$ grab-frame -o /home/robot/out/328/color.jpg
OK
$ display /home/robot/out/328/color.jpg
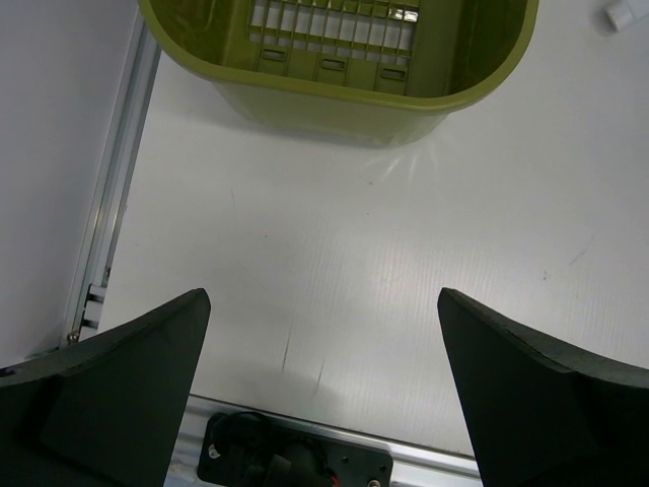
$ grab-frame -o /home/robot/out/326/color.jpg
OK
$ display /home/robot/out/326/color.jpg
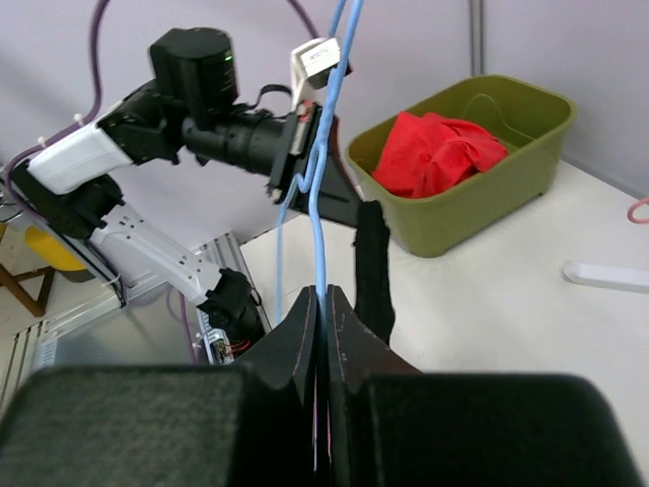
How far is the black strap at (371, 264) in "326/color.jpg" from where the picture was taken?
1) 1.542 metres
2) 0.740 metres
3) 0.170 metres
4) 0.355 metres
4

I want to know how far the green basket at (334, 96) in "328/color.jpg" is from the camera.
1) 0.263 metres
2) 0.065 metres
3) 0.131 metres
1

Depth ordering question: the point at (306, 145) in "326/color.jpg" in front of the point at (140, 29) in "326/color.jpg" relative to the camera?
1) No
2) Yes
2

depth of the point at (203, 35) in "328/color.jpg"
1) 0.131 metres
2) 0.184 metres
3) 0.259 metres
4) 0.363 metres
4

